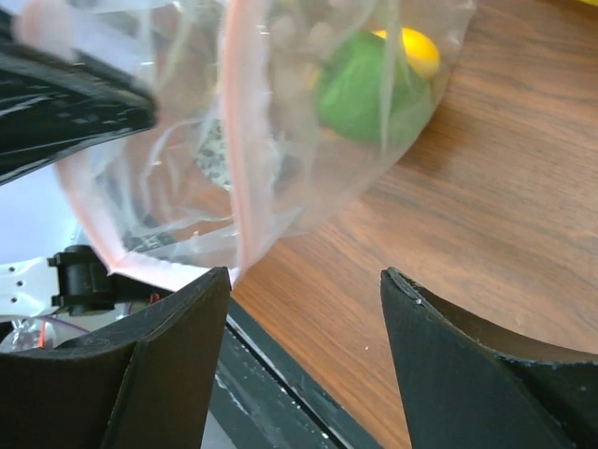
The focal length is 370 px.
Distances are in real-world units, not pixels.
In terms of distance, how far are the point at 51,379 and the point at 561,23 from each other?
0.371 metres

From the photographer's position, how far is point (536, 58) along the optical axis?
28.8cm

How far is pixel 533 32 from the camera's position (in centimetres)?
28.9

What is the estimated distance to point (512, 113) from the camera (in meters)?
0.296

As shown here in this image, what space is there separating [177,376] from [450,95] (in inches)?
12.74

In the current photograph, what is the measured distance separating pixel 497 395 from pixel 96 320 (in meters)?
0.540

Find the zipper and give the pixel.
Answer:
(241, 140)

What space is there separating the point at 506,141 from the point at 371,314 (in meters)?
0.196

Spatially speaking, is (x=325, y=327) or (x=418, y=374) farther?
(x=325, y=327)

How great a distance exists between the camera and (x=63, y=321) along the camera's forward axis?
459mm

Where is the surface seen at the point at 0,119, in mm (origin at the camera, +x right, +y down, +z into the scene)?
(-106, -38, 126)

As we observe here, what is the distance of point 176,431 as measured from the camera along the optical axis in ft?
0.298

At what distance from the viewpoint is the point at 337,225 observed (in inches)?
15.32

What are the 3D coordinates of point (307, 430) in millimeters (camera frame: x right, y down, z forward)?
(1, 218, 397)

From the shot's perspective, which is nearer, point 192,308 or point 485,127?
point 192,308

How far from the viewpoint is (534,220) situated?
28.5cm

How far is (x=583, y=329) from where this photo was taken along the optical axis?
26.4cm

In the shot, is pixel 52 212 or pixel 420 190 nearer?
pixel 420 190
